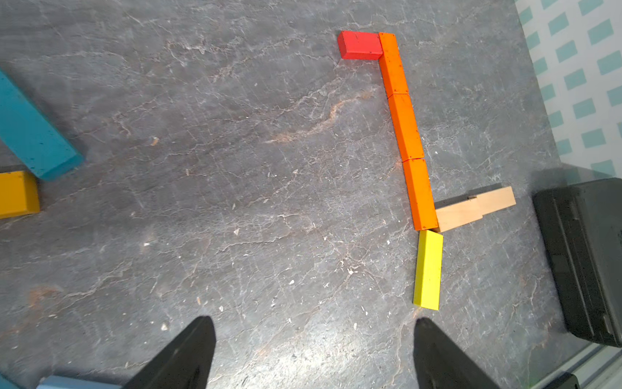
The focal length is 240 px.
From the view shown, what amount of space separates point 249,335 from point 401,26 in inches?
18.09

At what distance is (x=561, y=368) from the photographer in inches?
15.19

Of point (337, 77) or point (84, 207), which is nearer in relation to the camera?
point (84, 207)

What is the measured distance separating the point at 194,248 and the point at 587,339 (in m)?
0.598

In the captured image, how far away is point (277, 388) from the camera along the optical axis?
232 mm

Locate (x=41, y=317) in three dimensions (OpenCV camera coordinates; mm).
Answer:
(-201, 86, 182)

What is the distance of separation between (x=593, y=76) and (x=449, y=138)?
386mm

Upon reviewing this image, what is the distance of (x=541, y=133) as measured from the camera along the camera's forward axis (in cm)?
49.5

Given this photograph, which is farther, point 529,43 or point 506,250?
point 529,43

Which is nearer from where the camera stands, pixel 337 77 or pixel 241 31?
pixel 241 31

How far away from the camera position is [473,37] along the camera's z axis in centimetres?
46.5

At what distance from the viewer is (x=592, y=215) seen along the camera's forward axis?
1.264 feet

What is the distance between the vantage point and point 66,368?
18.3 cm

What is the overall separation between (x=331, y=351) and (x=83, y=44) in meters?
0.367

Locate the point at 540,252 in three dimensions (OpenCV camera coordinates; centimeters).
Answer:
(39.8, 9.5, 42.1)

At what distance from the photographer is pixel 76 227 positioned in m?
0.198

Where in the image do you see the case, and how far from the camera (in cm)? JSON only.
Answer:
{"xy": [594, 261], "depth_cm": 37.2}

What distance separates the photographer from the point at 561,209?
401 millimetres
